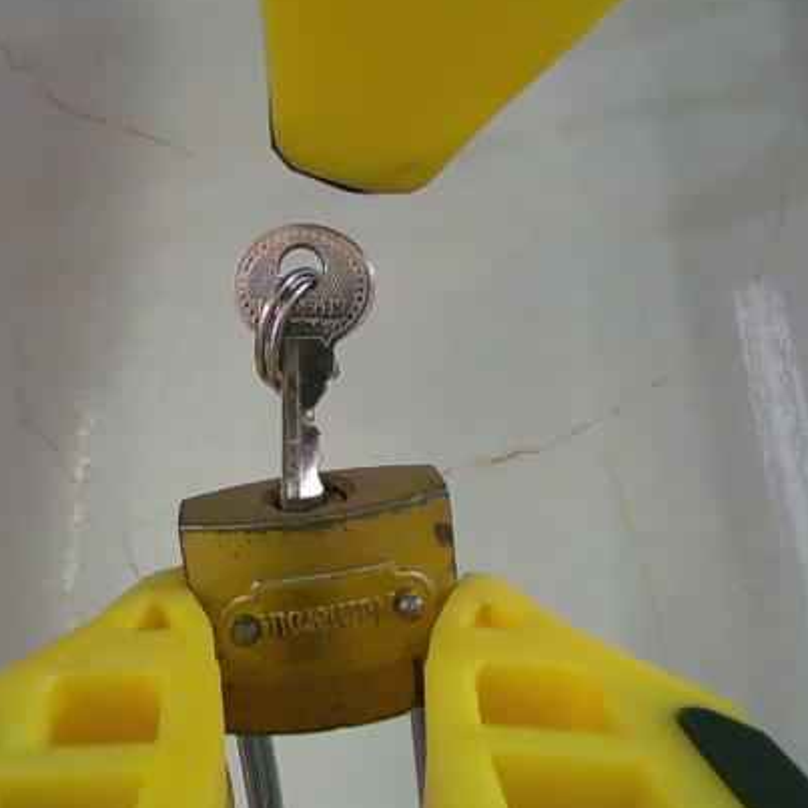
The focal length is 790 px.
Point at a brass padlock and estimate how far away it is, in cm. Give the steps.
Position in the image: (321, 598)
Edges: (210, 616), (454, 584)
Size in pixels = sqrt((454 - 210)^2 + (616 - 584)^2) = 246 px
Real size ≈ 2.6 cm
Distance = focal length * real size / size in pixels = 790 * 2.6 / 246 = 8.3 cm
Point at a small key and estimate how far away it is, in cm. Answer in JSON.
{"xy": [303, 309], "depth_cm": 8.9}
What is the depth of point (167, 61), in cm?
28.4
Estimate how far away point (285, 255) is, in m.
0.09
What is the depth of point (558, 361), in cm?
22.0
